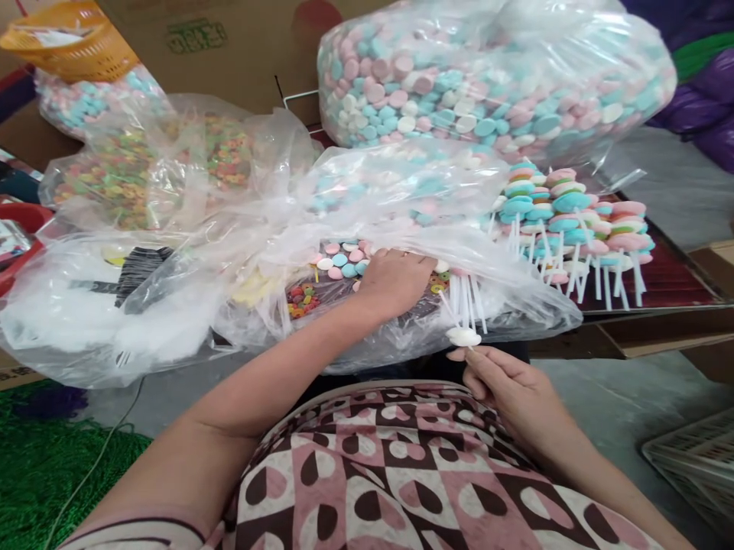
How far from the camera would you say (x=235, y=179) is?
0.45 metres

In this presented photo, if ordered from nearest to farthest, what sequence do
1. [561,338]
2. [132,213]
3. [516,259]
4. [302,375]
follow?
[302,375]
[516,259]
[132,213]
[561,338]

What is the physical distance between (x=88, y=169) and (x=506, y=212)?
69.2 centimetres

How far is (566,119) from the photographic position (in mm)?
352

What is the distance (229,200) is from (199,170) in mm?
80

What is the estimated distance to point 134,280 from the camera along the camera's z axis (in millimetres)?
272

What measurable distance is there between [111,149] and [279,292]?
47.6 cm

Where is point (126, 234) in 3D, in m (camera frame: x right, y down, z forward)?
(-0.325, -0.072, 0.276)

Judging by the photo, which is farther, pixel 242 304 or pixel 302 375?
pixel 242 304

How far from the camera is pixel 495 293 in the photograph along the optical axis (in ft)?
1.13

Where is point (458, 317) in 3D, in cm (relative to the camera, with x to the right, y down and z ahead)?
(11.5, 7.2, 33.0)

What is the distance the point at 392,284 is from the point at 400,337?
99 mm

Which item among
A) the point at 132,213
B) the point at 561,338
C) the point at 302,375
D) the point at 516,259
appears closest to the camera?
the point at 302,375

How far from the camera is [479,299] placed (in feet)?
1.12

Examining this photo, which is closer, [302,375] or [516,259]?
[302,375]

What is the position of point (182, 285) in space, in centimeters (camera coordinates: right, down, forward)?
(-23.3, 1.8, 27.0)

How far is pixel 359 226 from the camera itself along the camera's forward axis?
0.30 m

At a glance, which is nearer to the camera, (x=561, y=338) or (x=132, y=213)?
(x=132, y=213)

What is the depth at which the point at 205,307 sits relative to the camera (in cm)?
28.8

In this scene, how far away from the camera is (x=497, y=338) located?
1.245ft

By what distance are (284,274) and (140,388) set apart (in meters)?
1.07

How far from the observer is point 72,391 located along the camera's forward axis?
794mm

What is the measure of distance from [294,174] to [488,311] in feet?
1.29
